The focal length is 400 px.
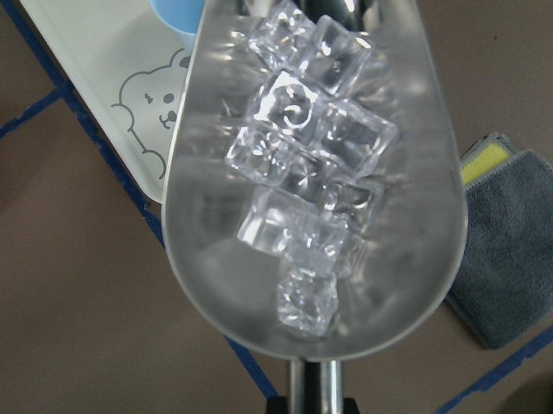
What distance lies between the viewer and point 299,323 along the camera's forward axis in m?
0.123

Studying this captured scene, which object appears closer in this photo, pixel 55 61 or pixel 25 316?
pixel 25 316

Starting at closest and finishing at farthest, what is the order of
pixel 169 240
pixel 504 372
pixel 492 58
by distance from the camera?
pixel 169 240 < pixel 504 372 < pixel 492 58

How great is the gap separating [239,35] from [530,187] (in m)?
0.262

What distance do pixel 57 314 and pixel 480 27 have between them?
0.424m

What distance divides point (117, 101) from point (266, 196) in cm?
24.3

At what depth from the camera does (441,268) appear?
14.2 centimetres

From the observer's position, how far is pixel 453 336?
1.015 feet

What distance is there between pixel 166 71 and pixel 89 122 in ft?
0.259

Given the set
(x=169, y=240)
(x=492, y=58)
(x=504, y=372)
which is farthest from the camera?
(x=492, y=58)

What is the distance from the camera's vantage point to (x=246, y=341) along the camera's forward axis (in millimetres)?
118

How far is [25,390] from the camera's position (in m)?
0.317

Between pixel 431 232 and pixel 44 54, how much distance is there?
357 millimetres

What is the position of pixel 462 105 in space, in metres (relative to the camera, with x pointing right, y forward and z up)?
(0.153, 0.330, 0.083)

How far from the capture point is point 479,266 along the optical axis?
11.76 inches

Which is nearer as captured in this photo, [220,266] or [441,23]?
[220,266]

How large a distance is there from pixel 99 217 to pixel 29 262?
0.224 ft

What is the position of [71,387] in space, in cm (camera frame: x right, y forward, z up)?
(-16.3, 31.6, -14.5)

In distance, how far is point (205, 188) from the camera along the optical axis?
150mm

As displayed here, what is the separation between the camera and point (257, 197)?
0.505ft

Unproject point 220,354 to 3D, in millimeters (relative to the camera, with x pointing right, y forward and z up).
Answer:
(-45, 315, -117)

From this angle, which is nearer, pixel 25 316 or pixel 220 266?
pixel 220 266

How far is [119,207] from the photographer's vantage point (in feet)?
1.084
